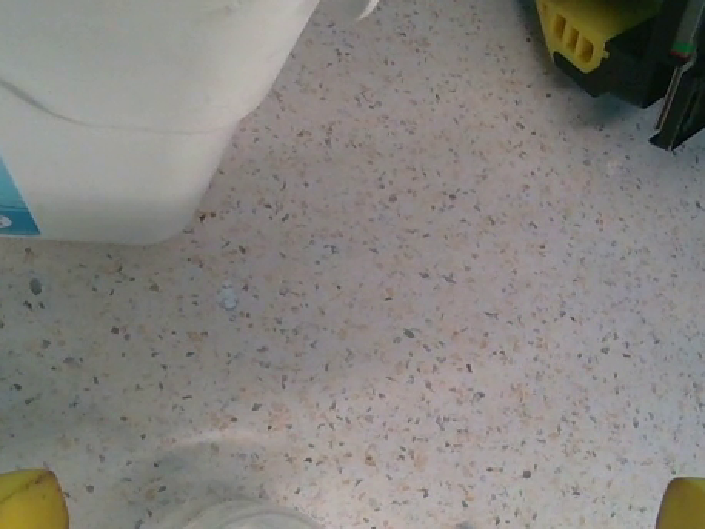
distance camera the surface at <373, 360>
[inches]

9.1

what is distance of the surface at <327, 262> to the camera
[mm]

236

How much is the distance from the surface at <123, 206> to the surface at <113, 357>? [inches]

2.4

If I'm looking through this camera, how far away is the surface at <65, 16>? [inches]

3.3

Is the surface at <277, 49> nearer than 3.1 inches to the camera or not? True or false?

False

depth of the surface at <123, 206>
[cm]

16.6

